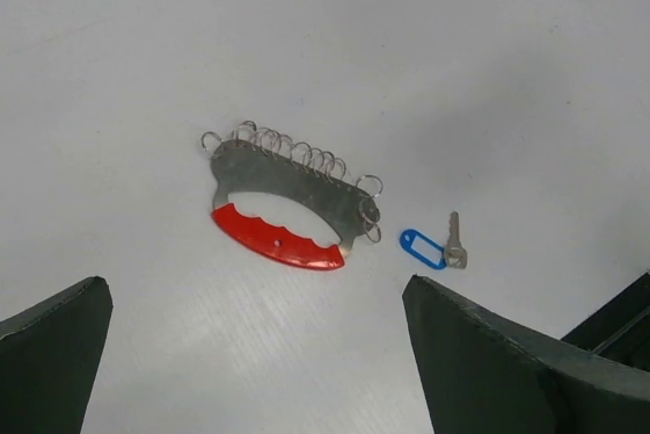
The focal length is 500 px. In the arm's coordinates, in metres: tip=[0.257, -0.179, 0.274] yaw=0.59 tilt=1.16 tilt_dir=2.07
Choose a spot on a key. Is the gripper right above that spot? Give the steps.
Key: at (454, 253)
Going straight down, the gripper lands at: (196, 339)
Gap right in the image: about 0.225 m
Gap up in the image: about 0.079 m
Image right, in the arm's axes = (cos(yaw), sin(yaw)) = (cos(0.59), sin(0.59)) = (0.831, 0.556)
Image up, in the arm's axes = (-sin(yaw), cos(yaw)) = (-0.556, 0.831)
Move = gap right * image right + gap up * image up = 0.225 * (0.831, 0.556) + 0.079 * (-0.556, 0.831) = (0.143, 0.191) m
Goal = tip + move = (0.257, -0.179) + (0.143, 0.191) = (0.400, 0.012) m
Distance to move = sqrt(0.143^2 + 0.191^2) = 0.239 m
Lined up (within 0.02 m)? 0.239 >= 0.02, so no
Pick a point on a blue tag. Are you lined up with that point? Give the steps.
Blue tag: at (410, 233)
Going straight down, the gripper lands at: (196, 339)
Gap right in the image: about 0.184 m
Gap up in the image: about 0.095 m
Image right, in the arm's axes = (cos(yaw), sin(yaw)) = (cos(0.59), sin(0.59)) = (0.831, 0.556)
Image up, in the arm's axes = (-sin(yaw), cos(yaw)) = (-0.556, 0.831)
Move = gap right * image right + gap up * image up = 0.184 * (0.831, 0.556) + 0.095 * (-0.556, 0.831) = (0.100, 0.181) m
Goal = tip + move = (0.257, -0.179) + (0.100, 0.181) = (0.357, 0.002) m
Distance to move = sqrt(0.100^2 + 0.181^2) = 0.207 m
Lined up (within 0.02 m)? 0.207 >= 0.02, so no
